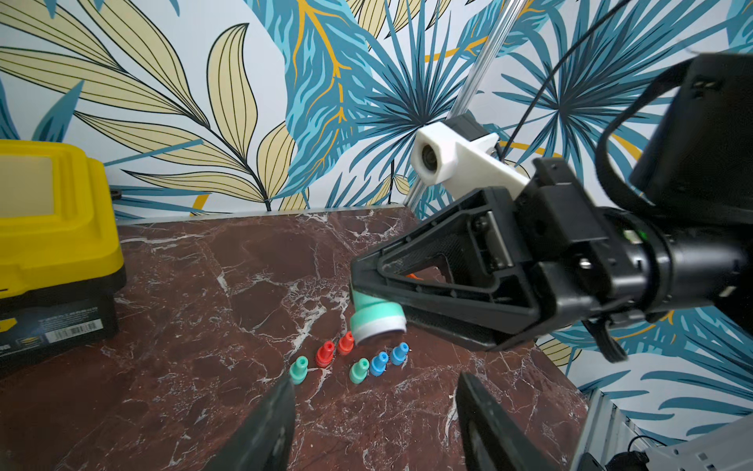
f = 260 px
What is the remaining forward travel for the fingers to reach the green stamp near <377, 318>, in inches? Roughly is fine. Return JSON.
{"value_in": 1}
